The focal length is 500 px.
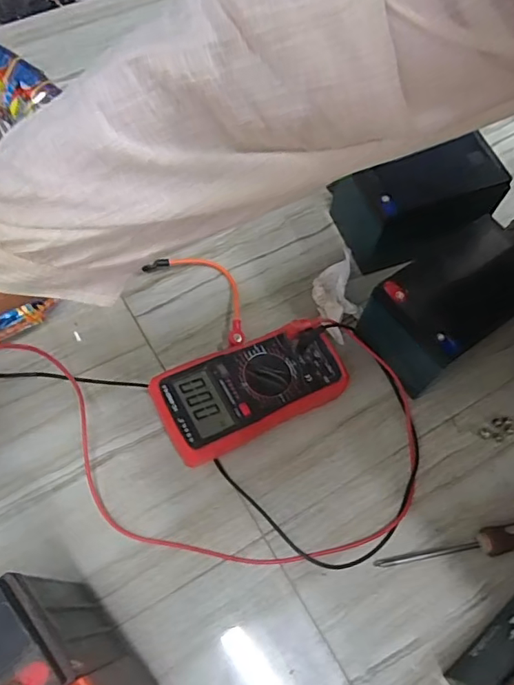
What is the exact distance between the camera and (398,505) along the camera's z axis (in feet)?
1.620

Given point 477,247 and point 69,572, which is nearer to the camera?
point 69,572

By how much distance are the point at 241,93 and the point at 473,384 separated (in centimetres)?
44.6

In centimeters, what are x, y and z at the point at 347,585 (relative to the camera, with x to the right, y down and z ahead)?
(8.7, 23.4, 45.5)

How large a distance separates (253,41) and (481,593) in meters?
0.488

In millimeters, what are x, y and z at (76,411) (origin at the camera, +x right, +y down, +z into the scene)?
(-192, 77, 525)

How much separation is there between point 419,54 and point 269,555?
0.416 metres

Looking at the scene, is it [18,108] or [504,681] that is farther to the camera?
[18,108]

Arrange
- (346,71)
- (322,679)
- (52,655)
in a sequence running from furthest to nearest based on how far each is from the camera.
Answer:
(322,679), (52,655), (346,71)

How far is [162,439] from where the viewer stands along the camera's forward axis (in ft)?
1.671

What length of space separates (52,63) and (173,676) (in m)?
0.814

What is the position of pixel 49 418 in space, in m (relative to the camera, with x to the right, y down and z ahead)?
(-0.221, 0.084, 0.524)

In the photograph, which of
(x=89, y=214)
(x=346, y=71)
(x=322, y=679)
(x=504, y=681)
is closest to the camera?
(x=346, y=71)

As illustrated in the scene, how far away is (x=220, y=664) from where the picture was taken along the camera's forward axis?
419 millimetres

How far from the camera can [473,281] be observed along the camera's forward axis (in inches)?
22.29

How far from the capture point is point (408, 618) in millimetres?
445

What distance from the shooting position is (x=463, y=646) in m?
0.439

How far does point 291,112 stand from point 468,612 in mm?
460

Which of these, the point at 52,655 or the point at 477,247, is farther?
the point at 477,247

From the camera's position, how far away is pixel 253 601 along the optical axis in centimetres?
44.5

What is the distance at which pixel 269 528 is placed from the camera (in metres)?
0.476

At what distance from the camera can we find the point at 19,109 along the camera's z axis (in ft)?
1.971

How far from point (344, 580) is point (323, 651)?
0.212ft
